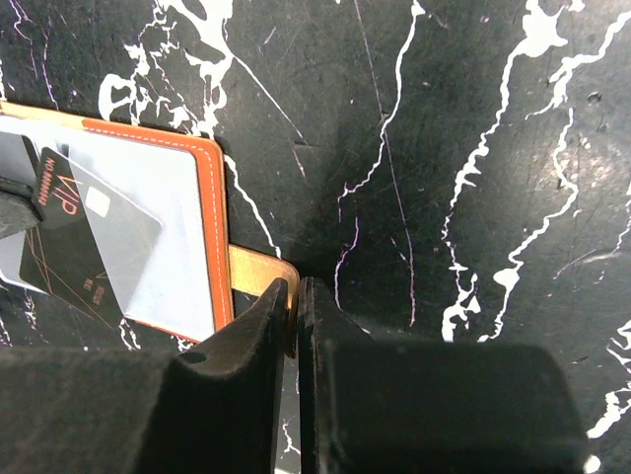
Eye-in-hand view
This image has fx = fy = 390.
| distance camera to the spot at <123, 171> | 14.5 cm |
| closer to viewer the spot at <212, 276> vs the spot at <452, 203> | the spot at <452, 203> |
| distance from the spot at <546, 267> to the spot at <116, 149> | 15.1 cm |
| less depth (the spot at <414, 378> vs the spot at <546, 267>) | the spot at <414, 378> |
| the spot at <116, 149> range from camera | 14.1 cm |
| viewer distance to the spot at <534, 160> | 10.3 cm |
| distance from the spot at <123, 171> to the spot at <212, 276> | 5.3 cm |
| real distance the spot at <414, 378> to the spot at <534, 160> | 9.3 cm |
